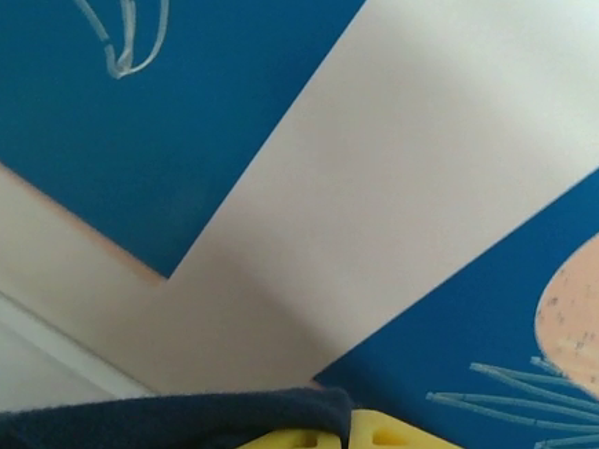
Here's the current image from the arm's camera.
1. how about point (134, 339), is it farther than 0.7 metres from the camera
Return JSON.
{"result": false}
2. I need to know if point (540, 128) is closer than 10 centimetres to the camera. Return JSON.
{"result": false}
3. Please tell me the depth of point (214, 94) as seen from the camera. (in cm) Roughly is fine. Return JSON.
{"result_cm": 28}
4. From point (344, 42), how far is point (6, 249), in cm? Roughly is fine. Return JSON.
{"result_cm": 32}
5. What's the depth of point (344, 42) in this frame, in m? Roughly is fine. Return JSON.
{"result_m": 0.24}
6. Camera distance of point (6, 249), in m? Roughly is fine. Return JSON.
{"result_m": 0.42}
